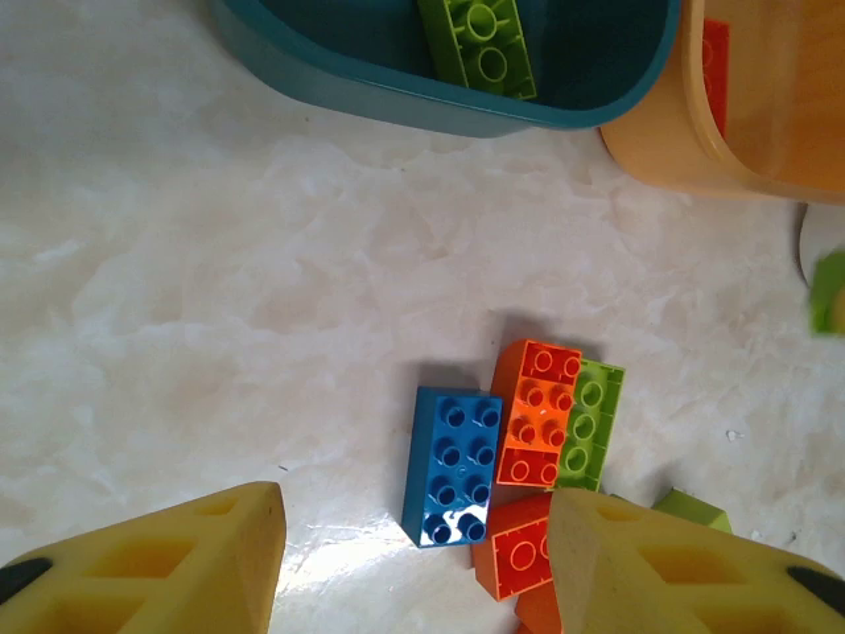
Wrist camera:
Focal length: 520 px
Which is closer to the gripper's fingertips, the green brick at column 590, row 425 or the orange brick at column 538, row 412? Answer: the orange brick
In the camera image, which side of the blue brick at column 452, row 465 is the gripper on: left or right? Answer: left
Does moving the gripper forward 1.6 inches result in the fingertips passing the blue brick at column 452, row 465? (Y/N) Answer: N
